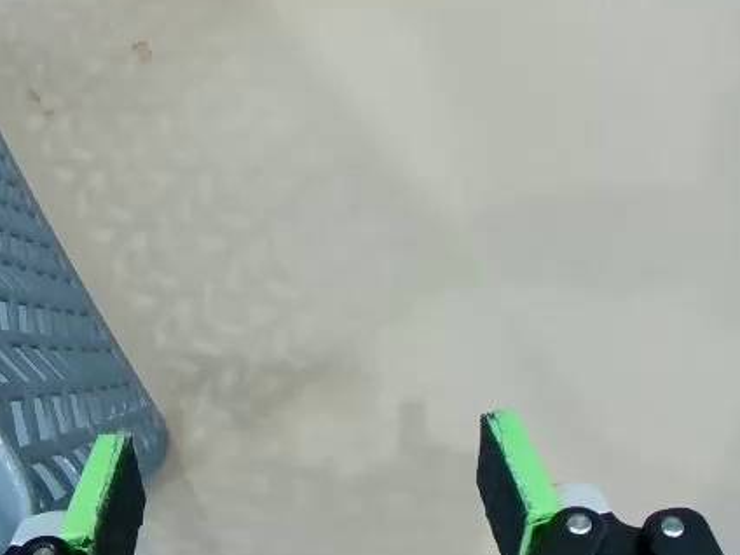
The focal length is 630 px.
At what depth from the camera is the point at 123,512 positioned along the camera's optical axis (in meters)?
0.111

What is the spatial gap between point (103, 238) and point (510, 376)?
0.593 feet

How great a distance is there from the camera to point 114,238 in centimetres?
25.6

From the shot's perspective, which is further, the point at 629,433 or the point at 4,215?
the point at 629,433

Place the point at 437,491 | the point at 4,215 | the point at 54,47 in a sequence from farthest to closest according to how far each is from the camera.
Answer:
1. the point at 54,47
2. the point at 437,491
3. the point at 4,215

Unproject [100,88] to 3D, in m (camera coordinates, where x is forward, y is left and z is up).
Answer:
(0.263, 0.124, 0.087)

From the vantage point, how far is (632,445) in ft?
0.798

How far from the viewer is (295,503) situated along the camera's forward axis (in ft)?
0.800

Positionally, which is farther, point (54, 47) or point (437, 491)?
point (54, 47)

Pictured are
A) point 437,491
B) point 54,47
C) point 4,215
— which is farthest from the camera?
point 54,47

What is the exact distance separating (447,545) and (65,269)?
0.197 meters

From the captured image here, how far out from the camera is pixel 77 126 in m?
0.262

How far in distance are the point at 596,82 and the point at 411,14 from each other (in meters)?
0.088

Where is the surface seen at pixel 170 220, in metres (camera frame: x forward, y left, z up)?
(0.256, 0.084, 0.024)

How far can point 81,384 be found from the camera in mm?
193

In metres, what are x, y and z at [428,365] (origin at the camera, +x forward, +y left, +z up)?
(0.248, -0.023, -0.035)

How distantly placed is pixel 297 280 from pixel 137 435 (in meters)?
0.088

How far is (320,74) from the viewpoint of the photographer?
0.856 ft

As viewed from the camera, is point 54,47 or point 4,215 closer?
point 4,215

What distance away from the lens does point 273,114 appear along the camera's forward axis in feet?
0.852

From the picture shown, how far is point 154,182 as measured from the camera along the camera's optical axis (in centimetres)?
25.8

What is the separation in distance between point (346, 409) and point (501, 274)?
0.082 metres

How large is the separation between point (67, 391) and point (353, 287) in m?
0.119
